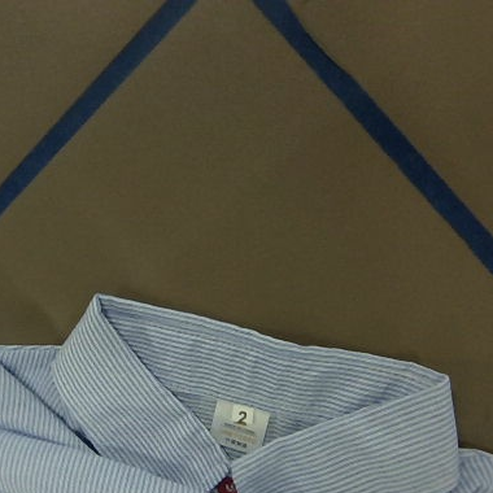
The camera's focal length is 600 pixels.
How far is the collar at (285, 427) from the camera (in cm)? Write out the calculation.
Real span ≈ 18.5 cm
Edges: (53, 375), (457, 466)
Span in pixels = √((457 − 53)² + (466 − 375)²) = 414 px
Depth = focal length × real span ÷ span in pixels = 600 × 18.5 ÷ 414 = 26.8 cm
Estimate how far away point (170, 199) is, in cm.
27.6
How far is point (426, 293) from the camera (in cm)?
26.1
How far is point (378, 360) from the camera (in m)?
0.265
